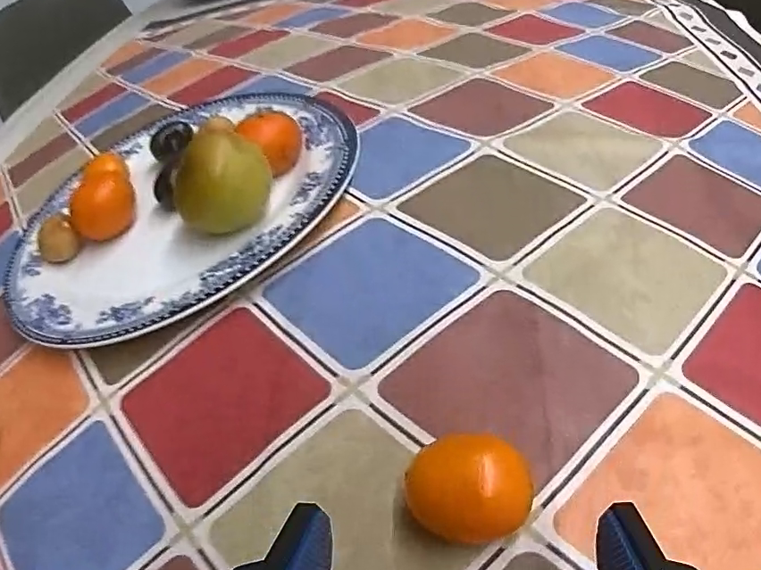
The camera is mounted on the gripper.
**Suppose someone rolled the small orange @ (467,485) directly at the green pear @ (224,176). Would it head toward the left or right of the photo?
1. left 2. right**
1

**Assuming they are the same real size, which would fill more of this camera's frame, the small orange @ (467,485) or the green pear?
1. the small orange 2. the green pear**
1

**A shout from the camera bounces off each object. Which of the small orange @ (467,485) or the green pear sends its echo back quicker?
1. the small orange 2. the green pear**
1

**The green pear gets reached by a sideways scan starting at the image centre if the scan goes which way, right or left?
1. right 2. left**
2

**Where should a robot be, left or right of the blue-and-white plate @ (160,272), to pull it away from the side edge of the picture it's nearest?
1. right 2. left**
1

